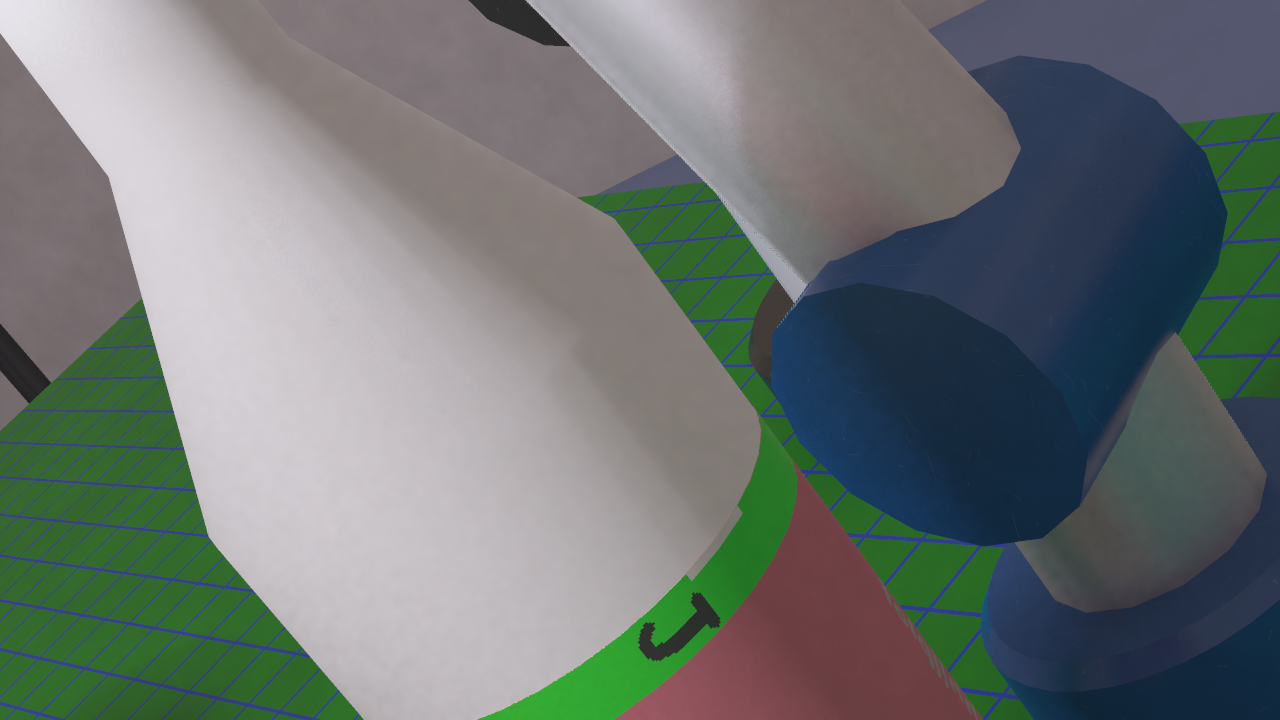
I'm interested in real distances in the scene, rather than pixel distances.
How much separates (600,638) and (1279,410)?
220mm

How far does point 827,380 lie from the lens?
493mm

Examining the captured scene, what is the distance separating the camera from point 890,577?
2.126 feet

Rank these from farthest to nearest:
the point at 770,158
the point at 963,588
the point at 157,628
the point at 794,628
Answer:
1. the point at 157,628
2. the point at 963,588
3. the point at 770,158
4. the point at 794,628

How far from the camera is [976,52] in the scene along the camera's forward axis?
110.92 inches

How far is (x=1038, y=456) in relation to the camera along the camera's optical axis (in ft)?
1.565

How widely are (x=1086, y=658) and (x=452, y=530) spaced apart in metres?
0.191

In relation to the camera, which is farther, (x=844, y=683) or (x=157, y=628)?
(x=157, y=628)

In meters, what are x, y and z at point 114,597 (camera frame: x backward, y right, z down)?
(-0.977, -0.196, 0.089)

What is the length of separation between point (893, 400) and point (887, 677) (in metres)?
0.104

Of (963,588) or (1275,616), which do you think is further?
(963,588)

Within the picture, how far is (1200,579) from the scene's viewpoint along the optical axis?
50.4 cm

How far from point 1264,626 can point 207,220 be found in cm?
23.3

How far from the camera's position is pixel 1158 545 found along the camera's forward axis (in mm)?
502

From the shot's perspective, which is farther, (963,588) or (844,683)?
(963,588)

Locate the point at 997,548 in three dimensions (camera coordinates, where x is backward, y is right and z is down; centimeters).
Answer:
(-62.9, 8.6, 4.5)

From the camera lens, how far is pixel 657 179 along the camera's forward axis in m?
3.105

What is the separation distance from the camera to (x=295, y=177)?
1.161 ft

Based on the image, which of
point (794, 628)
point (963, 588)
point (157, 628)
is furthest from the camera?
point (157, 628)

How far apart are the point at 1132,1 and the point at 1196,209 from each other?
2.232m

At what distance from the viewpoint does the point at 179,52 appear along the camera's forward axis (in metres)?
0.351

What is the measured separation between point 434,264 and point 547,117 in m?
2.809

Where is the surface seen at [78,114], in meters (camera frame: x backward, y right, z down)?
(-0.356, -0.076, -0.033)
